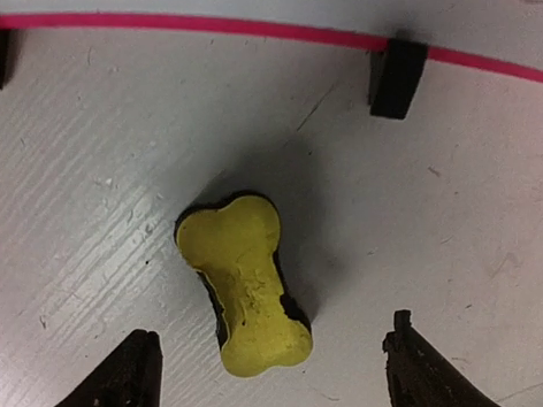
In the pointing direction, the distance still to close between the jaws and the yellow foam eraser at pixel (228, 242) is 4.5 cm.
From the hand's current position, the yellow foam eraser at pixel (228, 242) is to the left.
